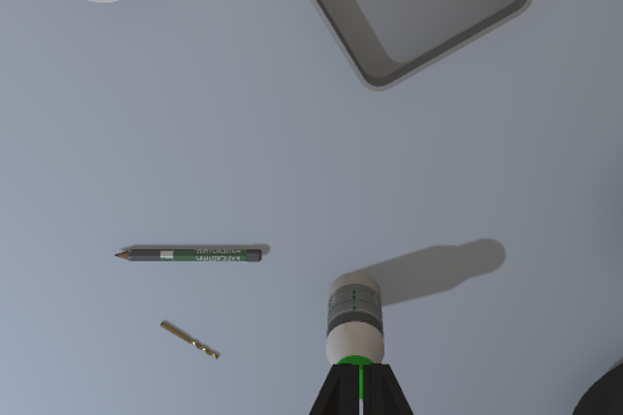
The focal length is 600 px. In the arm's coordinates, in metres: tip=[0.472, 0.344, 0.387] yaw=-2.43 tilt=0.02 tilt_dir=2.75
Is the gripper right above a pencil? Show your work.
Pencil: pixel (191, 255)
Where the gripper would land: (353, 6)
Gap right in the image ≈ -0.129 m
Gap up in the image ≈ -0.186 m
Image right, in the arm's axes = (cos(yaw), sin(yaw)) = (cos(-2.43), sin(-2.43)) = (-0.757, -0.653)
Image up, in the arm's axes = (-sin(yaw), cos(yaw)) = (0.653, -0.757)
Move = gap right × image right + gap up × image up = -0.129 × (-0.757, -0.653) + (-0.186) × (0.653, -0.757) = (-0.024, 0.225) m
New position = tip + move = (0.472, 0.344) + (-0.024, 0.225) = (0.448, 0.569) m
Length of the move = √((-0.024)² + 0.225²) = 0.226 m
Lined up (within 0.02 m)? 0.226 ≥ 0.02, so no
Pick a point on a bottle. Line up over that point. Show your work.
Bottle: pixel (354, 322)
Where the gripper would land: (353, 6)
Gap right in the image ≈ -0.002 m
Gap up in the image ≈ -0.211 m
Image right, in the arm's axes = (cos(yaw), sin(yaw)) = (cos(-2.43), sin(-2.43)) = (-0.757, -0.653)
Image up, in the arm's axes = (-sin(yaw), cos(yaw)) = (0.653, -0.757)
Move = gap right × image right + gap up × image up = -0.002 × (-0.757, -0.653) + (-0.211) × (0.653, -0.757) = (-0.136, 0.161) m
New position = tip + move = (0.472, 0.344) + (-0.136, 0.161) = (0.336, 0.505) m
Length of the move = √((-0.136)² + 0.161²) = 0.211 m
Lined up already (within 0.02 m)? 0.211 ≥ 0.02, so no
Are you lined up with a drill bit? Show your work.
Drill bit: pixel (186, 338)
Where the gripper would land: (353, 6)
Gap right in the image ≈ -0.148 m
Gap up in the image ≈ -0.278 m
Image right, in the arm's axes = (cos(yaw), sin(yaw)) = (cos(-2.43), sin(-2.43)) = (-0.757, -0.653)
Image up, in the arm's axes = (-sin(yaw), cos(yaw)) = (0.653, -0.757)
Move = gap right × image right + gap up × image up = -0.148 × (-0.757, -0.653) + (-0.278) × (0.653, -0.757) = (-0.069, 0.307) m
New position = tip + move = (0.472, 0.344) + (-0.069, 0.307) = (0.403, 0.651) m
Length of the move = √((-0.069)² + 0.307²) = 0.315 m
Lined up (within 0.02 m)? 0.315 ≥ 0.02, so no
